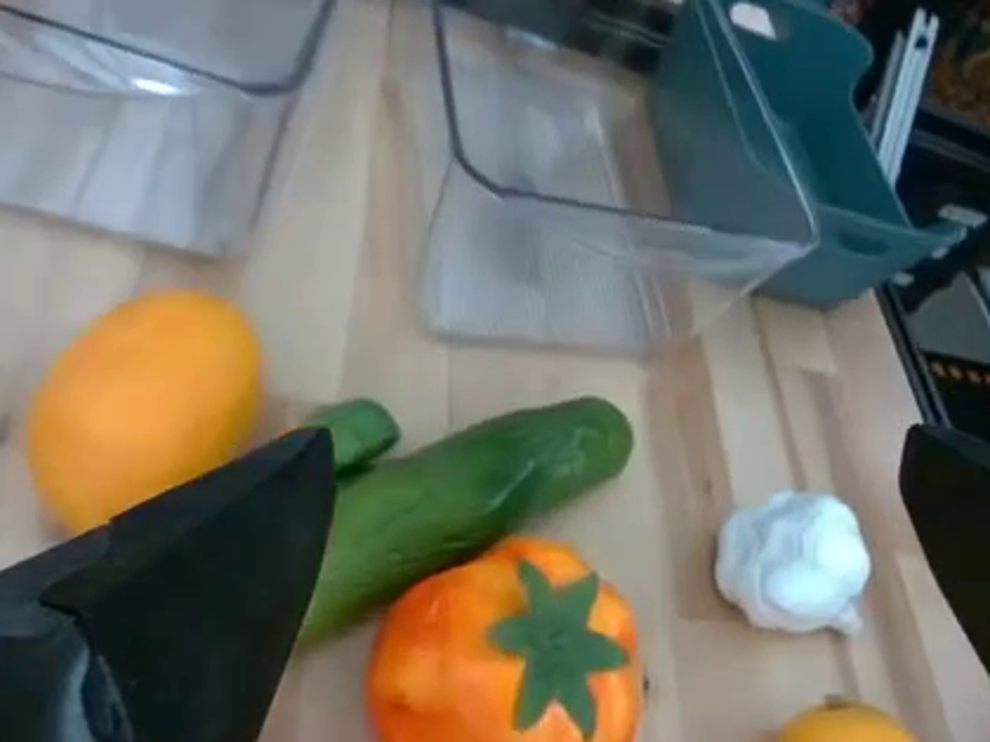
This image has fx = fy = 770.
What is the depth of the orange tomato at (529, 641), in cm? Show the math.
True size ≈ 7.5 cm
Opposite edges: (375, 641), (637, 641)
Size in pixels = 637 − 375 = 262 px
Distance = focal length × true size ÷ size in pixels = 770 × 7.5 ÷ 262 = 22.0 cm
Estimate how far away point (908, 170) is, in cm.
61.5
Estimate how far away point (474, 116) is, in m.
0.422
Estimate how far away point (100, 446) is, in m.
0.205
